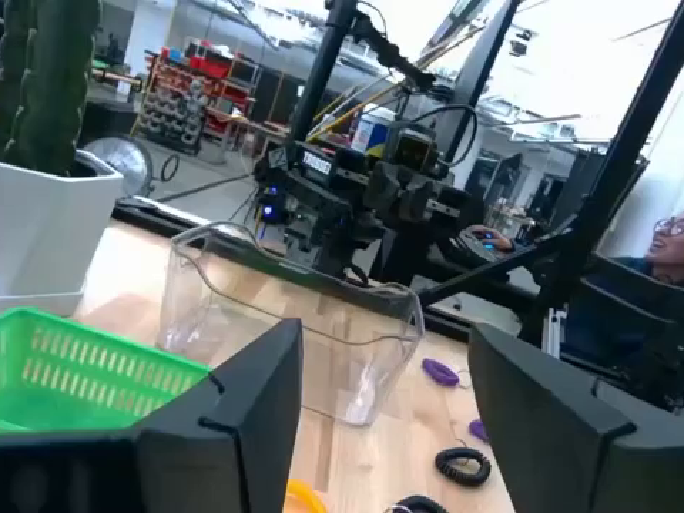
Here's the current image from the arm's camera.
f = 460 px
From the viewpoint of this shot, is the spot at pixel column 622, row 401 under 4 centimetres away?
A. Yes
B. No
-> B. No
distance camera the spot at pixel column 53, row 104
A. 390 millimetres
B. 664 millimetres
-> A. 390 millimetres
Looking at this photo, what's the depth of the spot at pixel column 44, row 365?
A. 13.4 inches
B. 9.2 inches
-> A. 13.4 inches
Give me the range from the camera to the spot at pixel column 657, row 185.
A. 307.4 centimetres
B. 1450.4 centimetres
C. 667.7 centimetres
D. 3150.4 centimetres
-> A. 307.4 centimetres
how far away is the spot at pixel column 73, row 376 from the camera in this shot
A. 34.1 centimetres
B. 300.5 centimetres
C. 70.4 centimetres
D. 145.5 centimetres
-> A. 34.1 centimetres
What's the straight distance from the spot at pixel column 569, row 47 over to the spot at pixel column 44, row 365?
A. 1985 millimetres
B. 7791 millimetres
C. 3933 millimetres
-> C. 3933 millimetres
